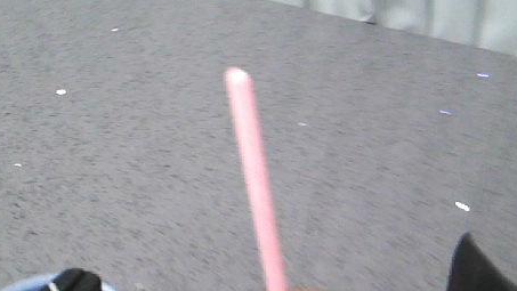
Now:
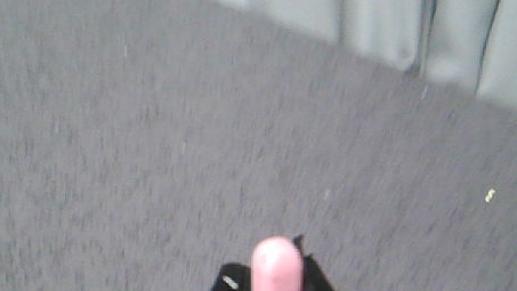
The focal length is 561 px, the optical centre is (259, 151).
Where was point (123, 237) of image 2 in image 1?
[128, 170]
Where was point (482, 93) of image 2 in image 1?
[433, 34]
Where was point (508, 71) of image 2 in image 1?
[454, 10]
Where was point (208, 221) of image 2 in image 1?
[200, 152]
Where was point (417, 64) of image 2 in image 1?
[374, 16]
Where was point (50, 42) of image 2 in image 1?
[48, 29]
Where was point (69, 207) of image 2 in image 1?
[78, 151]
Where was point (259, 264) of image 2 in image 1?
moved
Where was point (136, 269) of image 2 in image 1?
[141, 192]
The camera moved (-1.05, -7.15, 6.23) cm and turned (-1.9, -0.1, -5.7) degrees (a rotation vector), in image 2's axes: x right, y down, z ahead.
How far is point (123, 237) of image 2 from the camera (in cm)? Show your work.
Match in image 1: (128, 170)
Lens distortion: small
With the camera's turn undone = (128, 170) rotated by (1.9, 0.1, 5.7) degrees = (129, 138)
Parallax in y = 138 - 237 = -99 px
Pixels from centre = 138 - 151 = -13 px
Depth = (focal length · move down - pixels from centre · move ahead) / parallax = (561 · (-7.15) - (-13) · 6.23) / (-99) = (-4011.15 - (-80.99)) / (-99) = -3930.16 / (-99) = 39.7 cm
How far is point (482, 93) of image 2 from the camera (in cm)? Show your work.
Match in image 1: (433, 34)
Lens distortion: small
With the camera's turn undone = (433, 34) rotated by (1.9, 0.1, 5.7) degrees = (447, 33)
Parallax in y = 33 - 93 = -60 px
Pixels from centre = 33 - 151 = -118 px
Depth = (focal length · move down - pixels from centre · move ahead) / parallax = (561 · (-7.15) - (-118) · 6.23) / (-60) = (-4011.15 - (-735.14)) / (-60) = -3276.01 / (-60) = 54.6 cm
